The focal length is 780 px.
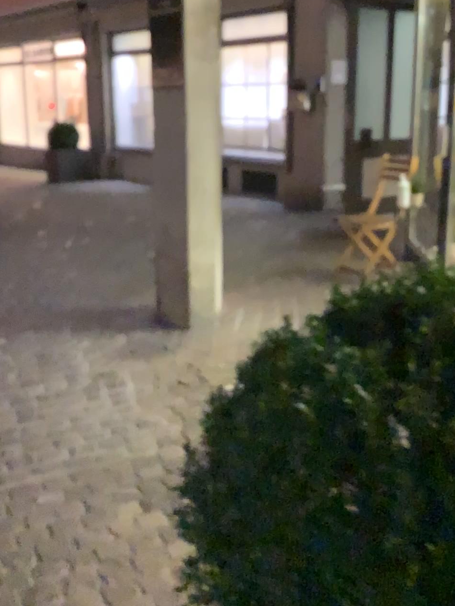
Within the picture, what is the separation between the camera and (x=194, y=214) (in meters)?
4.27

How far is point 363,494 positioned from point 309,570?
0.39 feet

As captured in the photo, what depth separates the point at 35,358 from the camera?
3.96 m

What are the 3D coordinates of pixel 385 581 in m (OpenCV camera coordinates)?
(0.18, 0.32, 0.91)

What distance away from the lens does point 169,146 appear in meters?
4.25

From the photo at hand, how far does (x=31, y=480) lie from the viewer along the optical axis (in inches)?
108

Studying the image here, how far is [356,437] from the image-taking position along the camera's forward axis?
1.03 meters

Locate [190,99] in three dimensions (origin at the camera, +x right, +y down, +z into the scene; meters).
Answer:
(-0.20, -1.10, 4.13)

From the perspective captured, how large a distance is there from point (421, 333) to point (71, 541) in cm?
157

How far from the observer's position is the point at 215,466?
1.25 m

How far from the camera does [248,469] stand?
115 centimetres

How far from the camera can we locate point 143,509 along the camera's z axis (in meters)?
2.51

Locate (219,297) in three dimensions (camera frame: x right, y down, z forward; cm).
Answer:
(-5, -4, 470)

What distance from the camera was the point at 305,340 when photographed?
1218 millimetres
